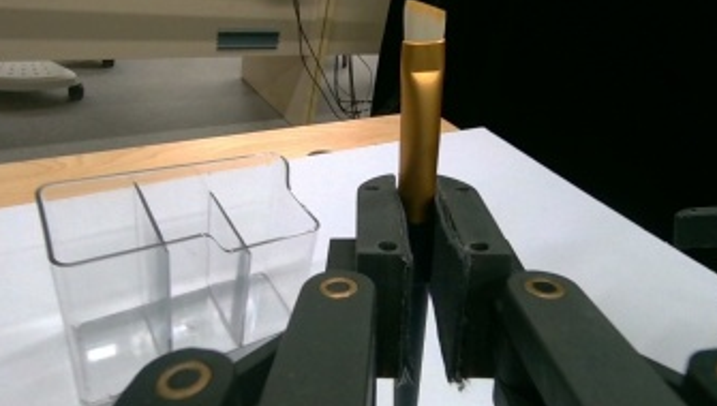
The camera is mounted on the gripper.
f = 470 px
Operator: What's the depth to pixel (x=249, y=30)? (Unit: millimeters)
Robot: It's roughly 1495 mm from the lens.
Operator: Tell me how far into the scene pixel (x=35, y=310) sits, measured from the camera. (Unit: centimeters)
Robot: 28.1 cm from the camera.
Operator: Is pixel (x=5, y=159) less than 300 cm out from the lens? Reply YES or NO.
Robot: YES
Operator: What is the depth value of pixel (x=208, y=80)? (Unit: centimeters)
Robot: I'd estimate 207.3 cm.
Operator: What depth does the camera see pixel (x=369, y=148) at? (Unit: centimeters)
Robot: Approximately 53.8 cm.
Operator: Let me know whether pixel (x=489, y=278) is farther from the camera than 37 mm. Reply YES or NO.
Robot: YES
